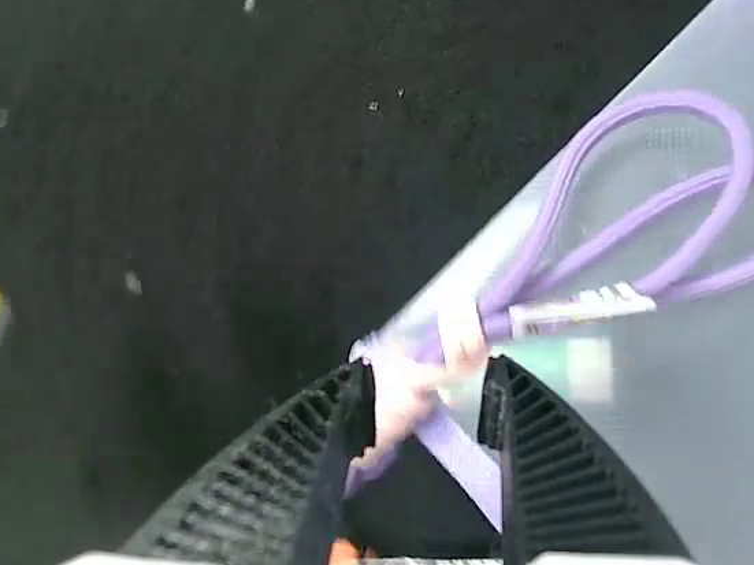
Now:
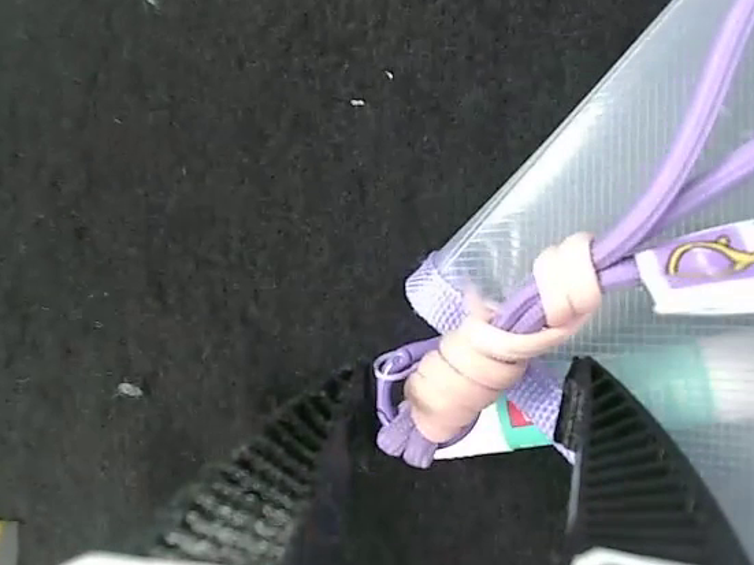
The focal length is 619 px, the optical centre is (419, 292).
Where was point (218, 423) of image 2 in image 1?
[193, 333]
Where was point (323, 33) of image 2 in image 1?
[363, 70]
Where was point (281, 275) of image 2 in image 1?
[280, 228]
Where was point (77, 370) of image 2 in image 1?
[96, 273]
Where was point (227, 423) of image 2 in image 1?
[201, 334]
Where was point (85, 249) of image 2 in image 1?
[139, 183]
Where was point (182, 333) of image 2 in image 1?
[190, 258]
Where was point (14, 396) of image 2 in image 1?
[35, 286]
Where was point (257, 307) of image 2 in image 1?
[255, 248]
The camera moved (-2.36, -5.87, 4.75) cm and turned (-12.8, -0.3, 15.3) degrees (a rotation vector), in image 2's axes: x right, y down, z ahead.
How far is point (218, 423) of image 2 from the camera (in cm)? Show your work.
Match in image 1: (193, 333)
Lens distortion: small
Corrected for the turn = (193, 333) rotated by (12.8, 0.3, -15.3) degrees = (197, 254)
Parallax in y = 254 − 423 = -169 px
Pixels from centre = 254 − 292 = -38 px
Depth = (focal length × move down − pixels from centre × move ahead) ÷ parallax = (619 × (-5.87) − (-38) × 4.75) ÷ (-169) = (-3633.53 − (-180.5)) ÷ (-169) = -3453.03 ÷ (-169) = 20.4 cm
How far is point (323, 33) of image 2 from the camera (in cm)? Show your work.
Match in image 1: (363, 70)
Lens distortion: small
Corrected for the turn = (363, 70) rotated by (12.8, 0.3, -15.3) degrees = (278, -75)
Parallax in y = -75 − 33 = -108 px
Pixels from centre = -75 − 292 = -367 px
Depth = (focal length × move down − pixels from centre × move ahead) ÷ parallax = (619 × (-5.87) − (-367) × 4.75) ÷ (-108) = (-3633.53 − (-1743.25)) ÷ (-108) = -1890.28 ÷ (-108) = 17.5 cm
